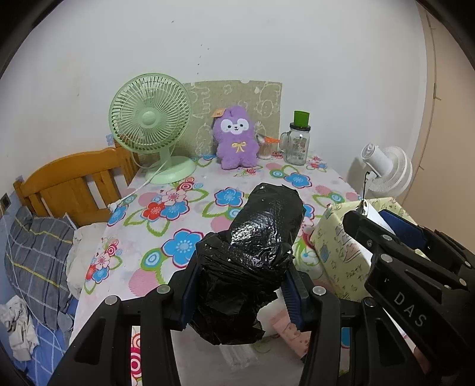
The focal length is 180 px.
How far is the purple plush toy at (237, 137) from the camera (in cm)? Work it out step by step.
Real span ≈ 12.8 cm
Endpoints: (216, 141), (255, 134)
Span in the image = √((255 - 216)² + (141 - 134)²) = 40 px
Distance from the camera = focal length × real span / span in the image = 180 × 12.8 / 40 = 57.6 cm
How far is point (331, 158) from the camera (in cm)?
77.9
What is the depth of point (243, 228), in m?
0.10
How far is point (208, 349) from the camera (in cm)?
19.0
